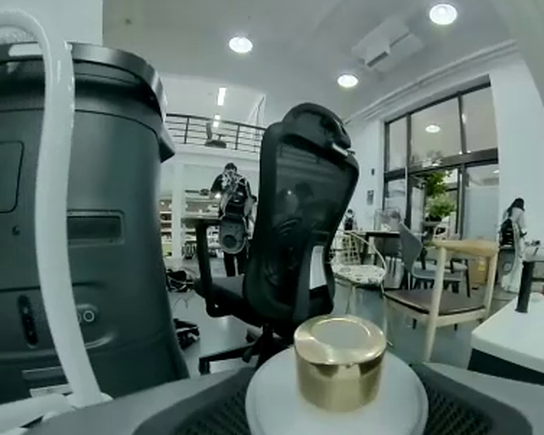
Can you tell how far the gold cap at (x=341, y=360) is from the camera? No need to be exact. Spell it out.
Five centimetres

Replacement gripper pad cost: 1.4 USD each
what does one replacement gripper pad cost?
1.4 USD

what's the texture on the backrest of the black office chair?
The backrest has a fine, see-through mesh texture.

I want to know how far pixel (x=370, y=120) is from the camera. No need to be exact. Spell it out.
Six hundred twenty centimetres

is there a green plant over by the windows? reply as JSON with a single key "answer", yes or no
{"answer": "yes"}

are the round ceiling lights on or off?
The round ceiling lights are on.

Could you estimate how far pixel (x=487, y=94) is from the camera? No need to be exact. Spell it out.
Three hundred twenty-one centimetres

What distance is the spot at (x=336, y=425) from the camera at? No need to be exact. Spell it out.
Five centimetres

